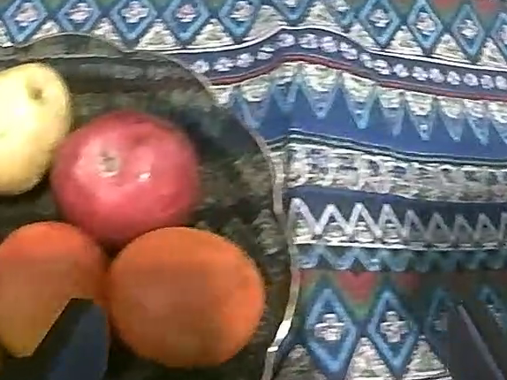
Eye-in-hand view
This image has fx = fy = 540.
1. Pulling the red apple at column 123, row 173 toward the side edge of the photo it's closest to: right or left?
left
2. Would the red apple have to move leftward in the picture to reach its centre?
no
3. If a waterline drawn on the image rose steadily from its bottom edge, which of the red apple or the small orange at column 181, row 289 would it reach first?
the small orange
